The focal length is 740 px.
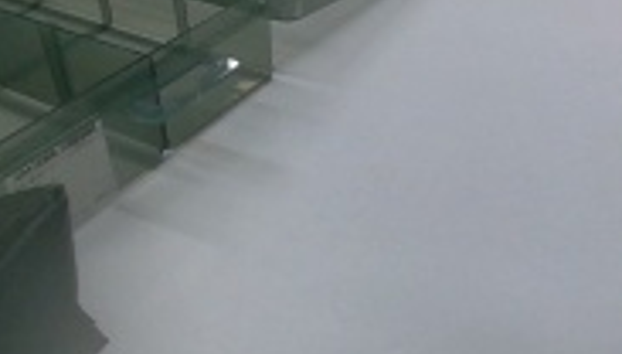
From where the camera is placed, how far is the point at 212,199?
245 mm

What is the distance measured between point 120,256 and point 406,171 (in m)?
0.095

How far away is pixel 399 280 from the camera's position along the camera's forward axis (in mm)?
210

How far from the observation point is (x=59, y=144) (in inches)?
8.59

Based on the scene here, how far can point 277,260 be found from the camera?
0.724 ft

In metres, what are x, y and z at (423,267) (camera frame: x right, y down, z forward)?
(0.033, 0.026, 0.214)

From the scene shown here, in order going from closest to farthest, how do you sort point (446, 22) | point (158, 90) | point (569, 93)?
point (158, 90) < point (569, 93) < point (446, 22)

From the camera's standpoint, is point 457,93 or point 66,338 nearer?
point 66,338

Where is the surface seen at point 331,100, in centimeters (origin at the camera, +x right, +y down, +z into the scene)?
(0.8, -3.0, 28.6)

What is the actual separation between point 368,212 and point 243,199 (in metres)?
0.042

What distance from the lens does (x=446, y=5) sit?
0.345 m

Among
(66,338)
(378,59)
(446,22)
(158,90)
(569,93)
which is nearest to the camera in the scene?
(66,338)

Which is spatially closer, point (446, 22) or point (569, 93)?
point (569, 93)

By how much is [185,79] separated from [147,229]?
53mm

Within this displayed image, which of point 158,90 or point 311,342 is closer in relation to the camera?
point 311,342

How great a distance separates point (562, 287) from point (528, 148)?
2.59 inches

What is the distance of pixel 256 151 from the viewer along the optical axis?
264 mm

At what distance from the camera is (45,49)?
10.63 inches

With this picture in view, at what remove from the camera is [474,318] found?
0.197 m

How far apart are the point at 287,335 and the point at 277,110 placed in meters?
0.108

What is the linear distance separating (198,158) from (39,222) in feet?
0.590

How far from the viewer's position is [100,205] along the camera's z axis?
9.53 inches

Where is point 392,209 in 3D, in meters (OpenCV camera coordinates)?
(0.026, 0.010, 0.234)
